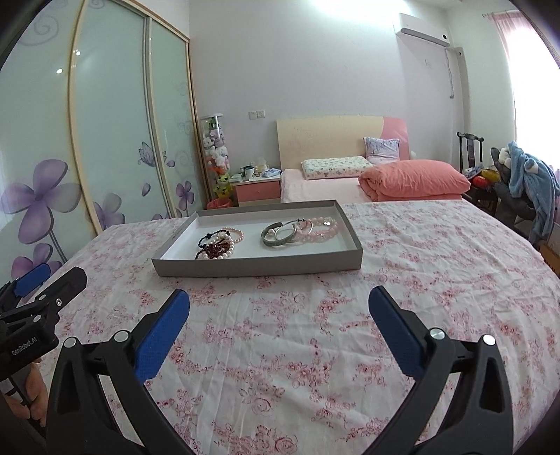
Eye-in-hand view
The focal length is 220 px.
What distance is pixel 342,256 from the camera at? 11in
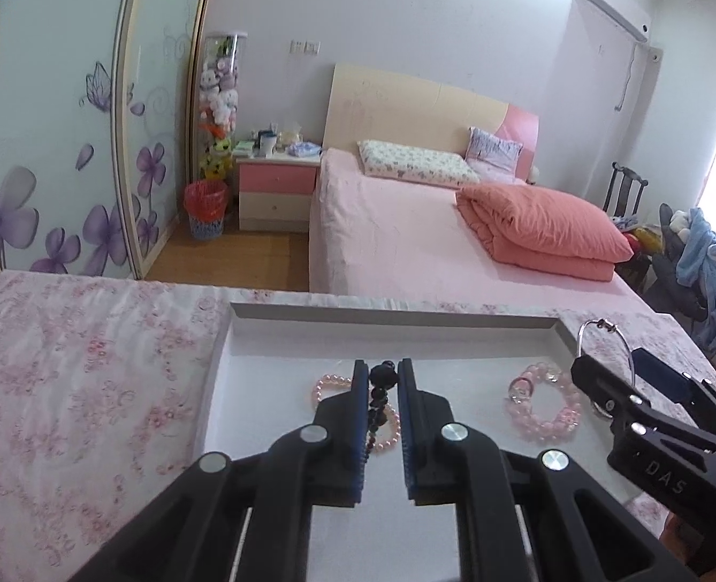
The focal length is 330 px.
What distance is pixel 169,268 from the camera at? 58in
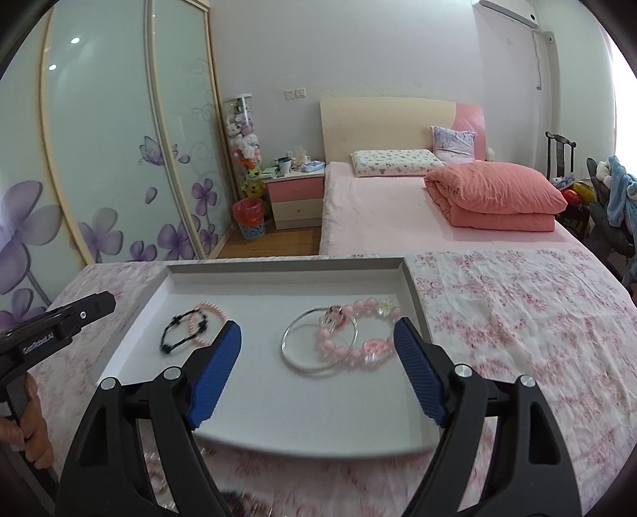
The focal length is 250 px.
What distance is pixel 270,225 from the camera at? 83in
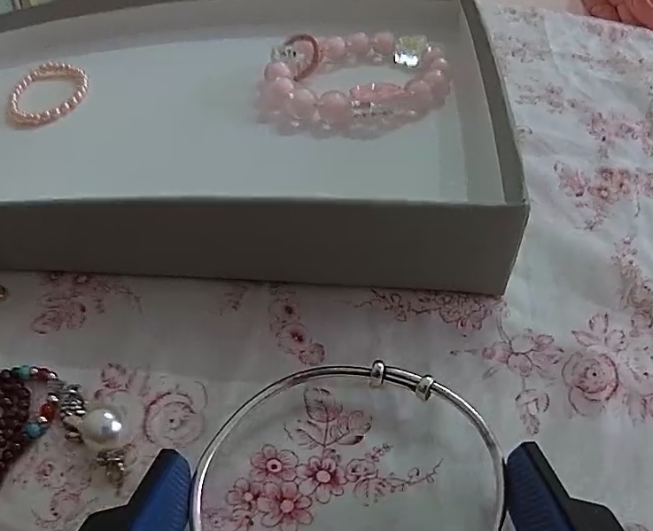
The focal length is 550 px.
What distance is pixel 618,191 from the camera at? 7in
